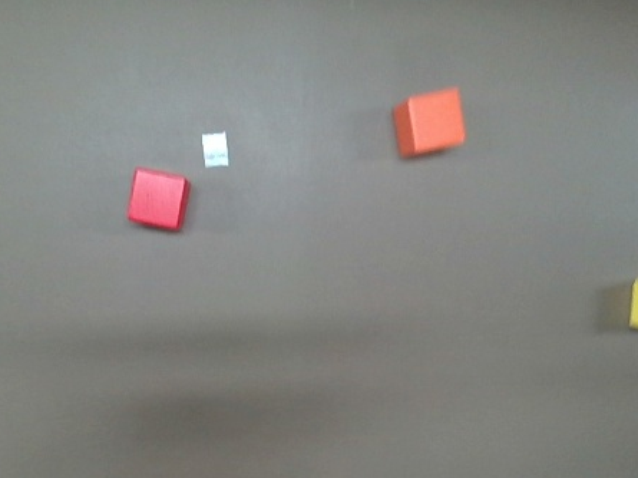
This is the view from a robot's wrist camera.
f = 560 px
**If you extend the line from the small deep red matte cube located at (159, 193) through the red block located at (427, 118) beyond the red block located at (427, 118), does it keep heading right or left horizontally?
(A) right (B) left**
(A) right

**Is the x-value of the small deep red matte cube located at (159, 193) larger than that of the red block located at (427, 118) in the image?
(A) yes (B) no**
(B) no

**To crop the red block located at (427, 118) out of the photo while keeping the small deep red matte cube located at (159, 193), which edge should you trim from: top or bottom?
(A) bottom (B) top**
(B) top

